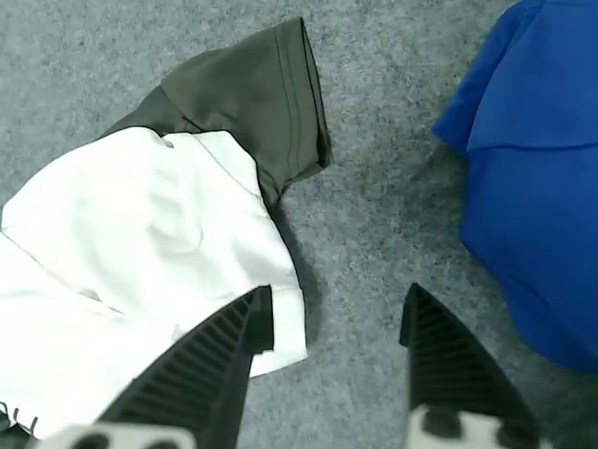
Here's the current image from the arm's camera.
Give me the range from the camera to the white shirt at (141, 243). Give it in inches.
Close to 9.6 in.

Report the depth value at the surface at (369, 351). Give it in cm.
Roughly 23.5 cm.

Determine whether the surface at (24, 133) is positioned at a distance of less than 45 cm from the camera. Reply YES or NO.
YES

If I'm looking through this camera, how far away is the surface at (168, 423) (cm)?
It's 7.9 cm away.

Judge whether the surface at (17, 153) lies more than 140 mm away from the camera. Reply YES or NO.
YES

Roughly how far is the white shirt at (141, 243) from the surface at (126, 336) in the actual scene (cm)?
Best guess: 5.5 cm.

